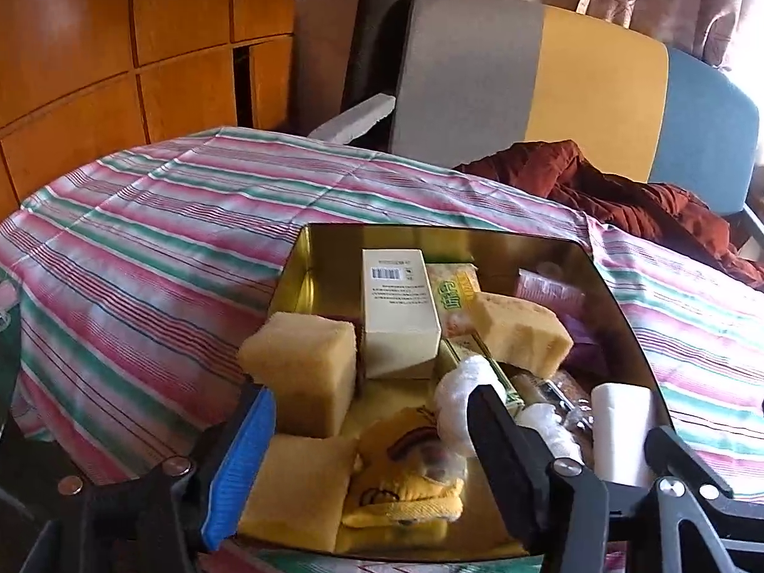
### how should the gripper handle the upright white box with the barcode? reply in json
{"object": "white box with barcode", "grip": "grasp two opposite sides", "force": "gentle, so the box doesn't get crushed", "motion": "lift straight up, clear of the items around it"}

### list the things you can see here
gold tray, sponge-like blocks, white box, yellow pouch, white fluffy balls, packets, striped cloth, chair, cabinet

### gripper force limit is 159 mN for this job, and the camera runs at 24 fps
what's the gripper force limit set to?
the gripper force limit is 159 mN.

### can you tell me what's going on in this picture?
black gripper fingers are reaching over a shiny gold tray of mixed items on a striped tablecloth, with a chair and wooden cabinet behind.

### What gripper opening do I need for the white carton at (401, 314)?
2.0 in

